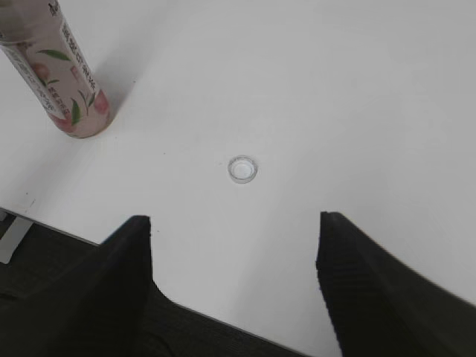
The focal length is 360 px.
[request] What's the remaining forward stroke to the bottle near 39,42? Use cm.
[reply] 23.9
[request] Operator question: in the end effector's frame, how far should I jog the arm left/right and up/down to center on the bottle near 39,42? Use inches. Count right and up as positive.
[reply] [-6.5, 1.5]
